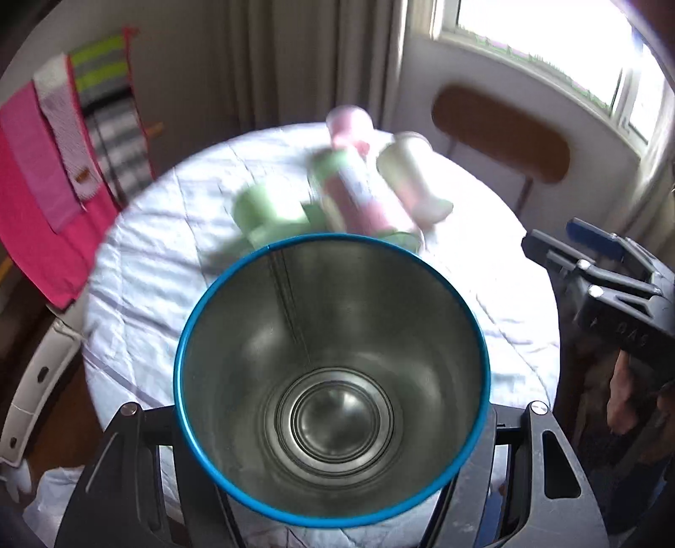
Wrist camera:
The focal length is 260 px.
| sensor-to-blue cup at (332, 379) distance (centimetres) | 12.1 |
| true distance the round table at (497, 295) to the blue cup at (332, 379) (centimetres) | 18.6 |
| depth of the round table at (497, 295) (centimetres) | 21.3 |
